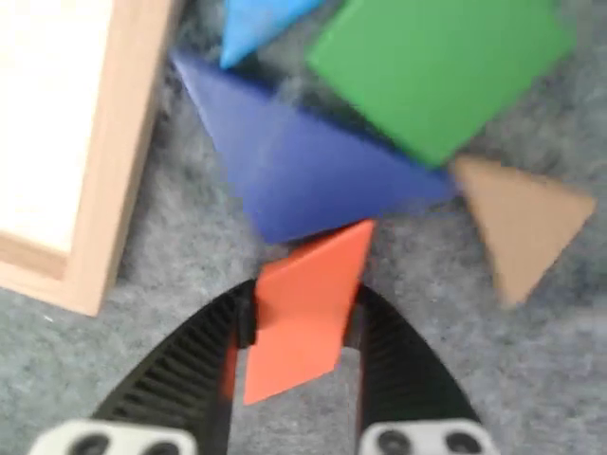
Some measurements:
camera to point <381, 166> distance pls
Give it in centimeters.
9.1 centimeters.

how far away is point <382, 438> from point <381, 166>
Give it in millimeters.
52 millimeters.

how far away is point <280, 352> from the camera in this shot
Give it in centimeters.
11.7 centimeters.

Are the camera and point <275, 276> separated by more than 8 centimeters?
Yes.

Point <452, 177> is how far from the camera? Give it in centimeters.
9.4 centimeters.

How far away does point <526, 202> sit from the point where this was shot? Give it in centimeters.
9.2 centimeters.

